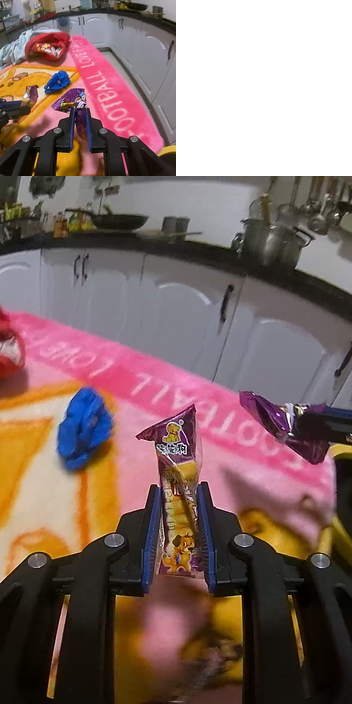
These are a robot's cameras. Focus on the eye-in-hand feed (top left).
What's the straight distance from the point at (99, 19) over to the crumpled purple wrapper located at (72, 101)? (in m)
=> approx. 1.552 m
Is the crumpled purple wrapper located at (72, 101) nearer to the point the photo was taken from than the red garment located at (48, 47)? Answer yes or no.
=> yes
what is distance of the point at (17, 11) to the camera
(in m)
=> approx. 1.031 m
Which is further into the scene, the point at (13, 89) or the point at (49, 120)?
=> the point at (13, 89)
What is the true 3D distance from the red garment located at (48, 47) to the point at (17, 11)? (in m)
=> approx. 1.680 m
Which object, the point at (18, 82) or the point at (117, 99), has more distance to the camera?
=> the point at (18, 82)
